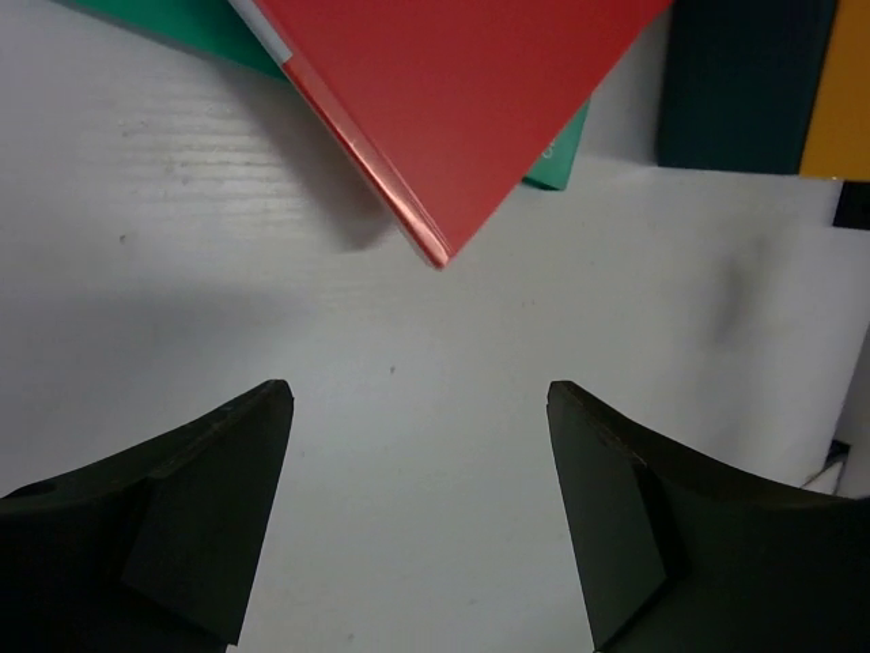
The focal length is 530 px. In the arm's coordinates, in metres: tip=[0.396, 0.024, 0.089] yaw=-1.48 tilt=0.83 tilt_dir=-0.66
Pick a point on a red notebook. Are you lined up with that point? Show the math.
Red notebook: pixel (445, 95)
Going straight down, the gripper lands at: (298, 323)
Offset right in the picture ≈ 0.044 m
Offset up in the picture ≈ 0.083 m
Picture right, in the arm's axes = (cos(yaw), sin(yaw)) = (cos(-1.48), sin(-1.48)) = (0.091, -0.996)
Picture up, in the arm's axes = (-sin(yaw), cos(yaw)) = (0.996, 0.091)
Move = offset right × picture right + offset up × picture up = 0.044 × (0.091, -0.996) + 0.083 × (0.996, 0.091) = (0.087, -0.036) m
Target = tip + move = (0.396, 0.024) + (0.087, -0.036) = (0.483, -0.012) m
Distance to move = √(0.087² + (-0.036)²) = 0.094 m
Lined up (within 0.02 m)? 0.094 ≥ 0.02, so no
